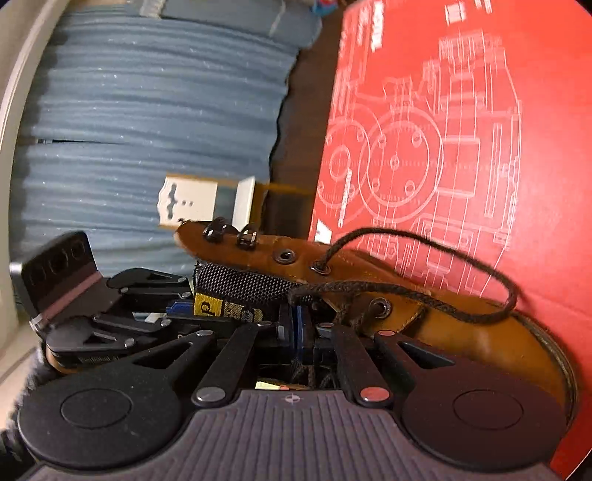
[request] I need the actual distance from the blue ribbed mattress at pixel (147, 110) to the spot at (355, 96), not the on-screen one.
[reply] 224.6 cm.
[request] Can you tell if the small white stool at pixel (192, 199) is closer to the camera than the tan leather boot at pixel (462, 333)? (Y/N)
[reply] N.
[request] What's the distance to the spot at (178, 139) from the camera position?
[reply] 203.7 cm.
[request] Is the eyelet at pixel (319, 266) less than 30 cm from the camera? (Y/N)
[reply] Y.
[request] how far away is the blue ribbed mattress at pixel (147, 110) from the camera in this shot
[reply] 185.4 cm.
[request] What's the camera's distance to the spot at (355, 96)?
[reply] 30.2 cm.
